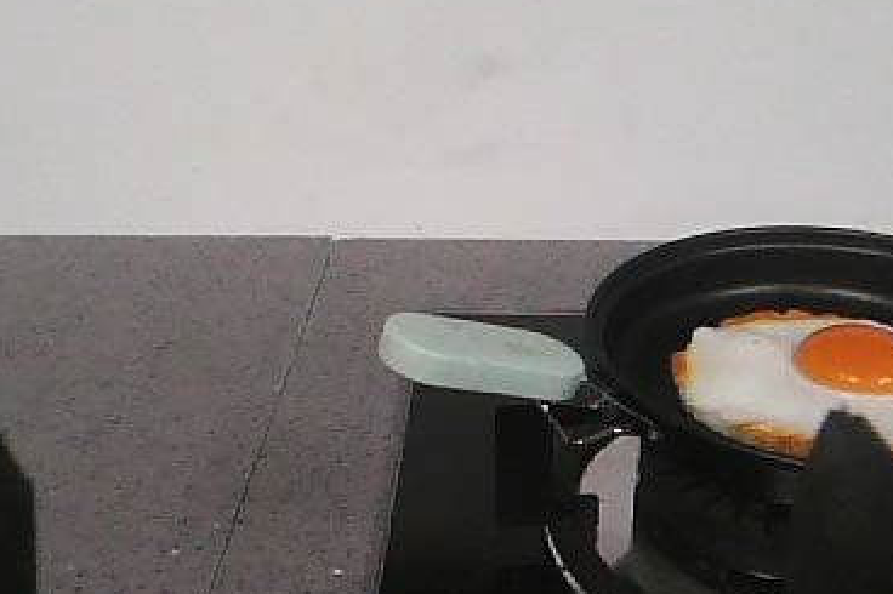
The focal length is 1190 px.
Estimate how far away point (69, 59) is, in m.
0.654
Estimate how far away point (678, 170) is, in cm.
66.7
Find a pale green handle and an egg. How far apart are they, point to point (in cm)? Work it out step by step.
Pale green handle: pixel (435, 352), depth ≈ 34.0 cm
Egg: pixel (760, 377), depth ≈ 40.1 cm
Offset in the image plane ≈ 11.0 cm
Depth offset = 40.1 - 34.0 = 6.1 cm
Straight-line distance = sqrt(offset in the image plane^2 + depth offset^2) = sqrt(11.0^2 + 6.1^2) = 12.6 cm
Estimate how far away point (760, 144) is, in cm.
65.6
